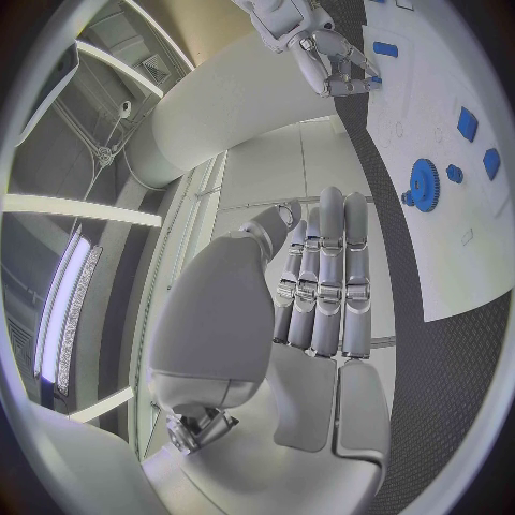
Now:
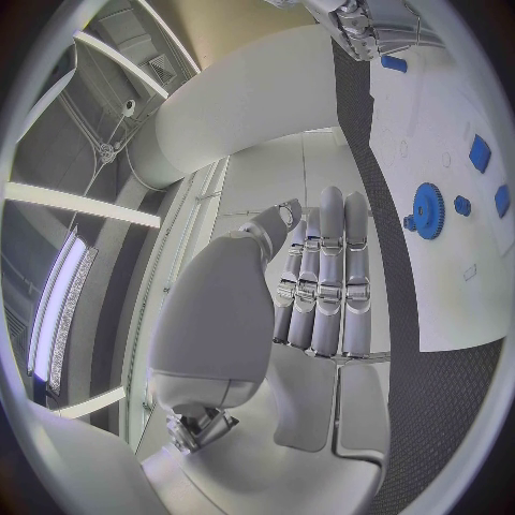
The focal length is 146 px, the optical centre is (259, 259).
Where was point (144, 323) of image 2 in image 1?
[149, 322]
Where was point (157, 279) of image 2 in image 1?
[160, 278]
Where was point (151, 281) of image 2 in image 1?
[155, 280]
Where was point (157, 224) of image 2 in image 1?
[158, 224]
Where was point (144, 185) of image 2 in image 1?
[143, 185]
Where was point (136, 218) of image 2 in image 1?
[137, 218]
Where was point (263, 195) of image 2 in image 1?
[263, 187]
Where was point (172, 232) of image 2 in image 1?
[173, 230]
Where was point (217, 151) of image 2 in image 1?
[214, 147]
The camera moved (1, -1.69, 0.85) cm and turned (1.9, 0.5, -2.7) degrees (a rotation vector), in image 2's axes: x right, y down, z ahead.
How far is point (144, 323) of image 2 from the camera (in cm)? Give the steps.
Same point in image 1: (149, 322)
Lens distortion: too large to triangulate
Depth ≈ 119.3 cm
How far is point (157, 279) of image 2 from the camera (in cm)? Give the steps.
Same point in image 1: (160, 278)
Lens distortion: too large to triangulate
Depth ≈ 141.5 cm
